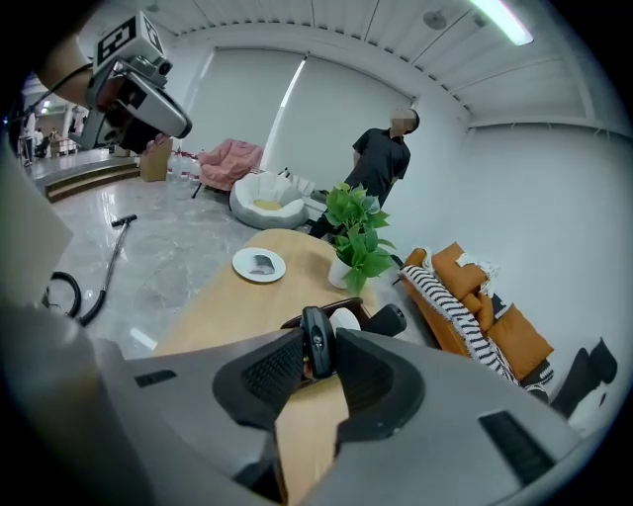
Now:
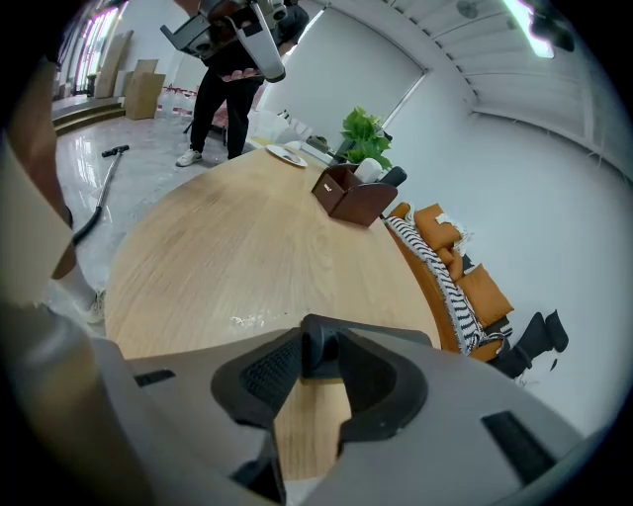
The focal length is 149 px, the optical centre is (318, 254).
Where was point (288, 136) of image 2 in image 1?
[291, 195]
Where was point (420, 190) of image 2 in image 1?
[434, 226]
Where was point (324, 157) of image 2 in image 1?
hidden
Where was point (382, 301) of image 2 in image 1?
out of view
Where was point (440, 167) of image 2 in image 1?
[450, 197]
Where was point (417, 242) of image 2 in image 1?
[439, 296]
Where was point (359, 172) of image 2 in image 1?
hidden
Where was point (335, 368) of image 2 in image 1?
on the gripper
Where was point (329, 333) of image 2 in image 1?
on the gripper
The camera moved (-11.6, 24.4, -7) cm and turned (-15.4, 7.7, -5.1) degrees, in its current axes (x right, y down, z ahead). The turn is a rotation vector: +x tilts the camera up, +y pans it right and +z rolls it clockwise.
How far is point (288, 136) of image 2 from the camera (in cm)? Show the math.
Same point in image 1: (291, 195)
Lens distortion: too large to triangulate
Estimated depth ≈ 163.0 cm
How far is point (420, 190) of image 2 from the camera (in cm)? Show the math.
Same point in image 1: (434, 226)
Lens distortion: too large to triangulate
Estimated depth ≈ 209.0 cm
